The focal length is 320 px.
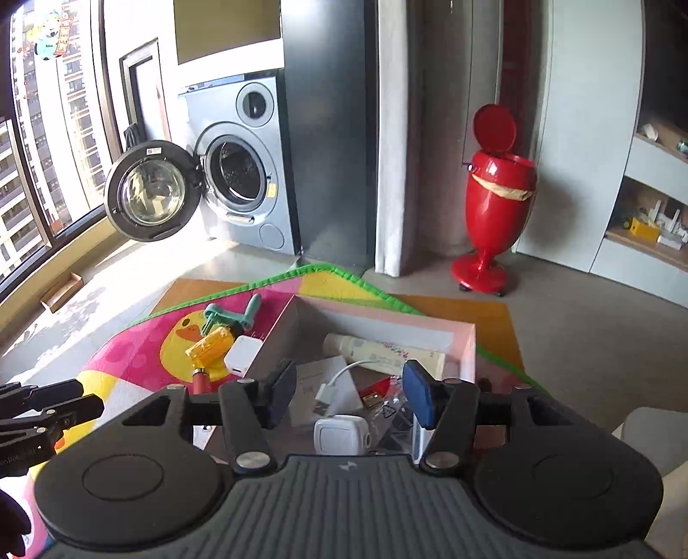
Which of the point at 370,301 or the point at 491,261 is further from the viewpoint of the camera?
the point at 491,261

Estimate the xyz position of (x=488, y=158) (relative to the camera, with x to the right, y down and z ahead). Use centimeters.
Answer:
(47.1, -45.0, 95.5)

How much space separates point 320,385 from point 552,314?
1.250 m

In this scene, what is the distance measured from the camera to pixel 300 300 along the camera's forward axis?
34.9cm

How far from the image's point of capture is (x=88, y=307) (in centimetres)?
126.2

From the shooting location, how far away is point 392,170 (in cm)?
105.9

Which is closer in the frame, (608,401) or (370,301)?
(370,301)

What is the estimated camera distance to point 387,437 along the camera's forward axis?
0.267 m

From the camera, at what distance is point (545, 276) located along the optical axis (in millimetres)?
1364

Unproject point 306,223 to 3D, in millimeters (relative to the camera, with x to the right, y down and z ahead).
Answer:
(-186, -289, 1362)

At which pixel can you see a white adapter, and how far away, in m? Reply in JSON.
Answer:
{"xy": [340, 434], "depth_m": 0.244}

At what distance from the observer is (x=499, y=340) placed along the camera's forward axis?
1.268 feet

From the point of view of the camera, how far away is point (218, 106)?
3.667 ft

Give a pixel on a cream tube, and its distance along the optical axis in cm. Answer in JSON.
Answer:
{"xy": [383, 353], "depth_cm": 33.7}

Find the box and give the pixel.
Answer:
(467, 340)

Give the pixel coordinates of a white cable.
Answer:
[324, 393]

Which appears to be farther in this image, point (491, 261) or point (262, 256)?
point (262, 256)

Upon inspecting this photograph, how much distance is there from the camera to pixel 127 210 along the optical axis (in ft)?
3.994

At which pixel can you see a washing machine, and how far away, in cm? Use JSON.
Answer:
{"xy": [241, 172], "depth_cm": 139.5}

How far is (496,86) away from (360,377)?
1.249 m

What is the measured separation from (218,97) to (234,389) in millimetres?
1398

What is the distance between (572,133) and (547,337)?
89.4 cm

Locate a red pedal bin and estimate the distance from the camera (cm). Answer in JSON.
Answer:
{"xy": [495, 207], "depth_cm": 99.5}
